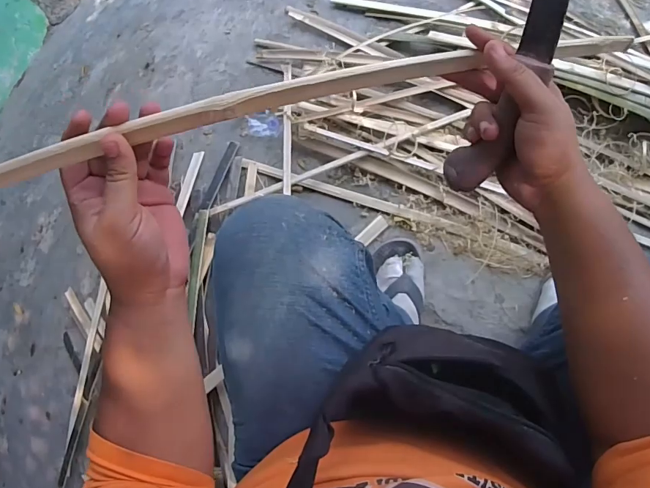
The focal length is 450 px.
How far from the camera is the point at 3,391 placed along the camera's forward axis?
976 mm

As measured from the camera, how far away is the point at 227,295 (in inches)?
17.58

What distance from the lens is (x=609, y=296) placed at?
27.9 cm

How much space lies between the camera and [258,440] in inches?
17.79

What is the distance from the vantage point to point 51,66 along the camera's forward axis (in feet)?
4.27

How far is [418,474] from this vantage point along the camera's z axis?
0.31 meters

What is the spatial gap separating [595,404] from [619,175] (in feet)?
2.04

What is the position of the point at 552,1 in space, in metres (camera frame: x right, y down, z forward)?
(0.172, -0.179, 0.272)

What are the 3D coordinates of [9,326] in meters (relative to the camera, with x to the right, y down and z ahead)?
(-0.876, 0.246, 1.015)

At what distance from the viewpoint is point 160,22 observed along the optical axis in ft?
3.89

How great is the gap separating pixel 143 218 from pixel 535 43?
0.31 metres

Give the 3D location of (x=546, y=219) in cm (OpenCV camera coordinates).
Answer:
(17.3, -1.7, 32.1)

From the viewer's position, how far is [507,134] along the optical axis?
0.32m

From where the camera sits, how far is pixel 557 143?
0.28 metres
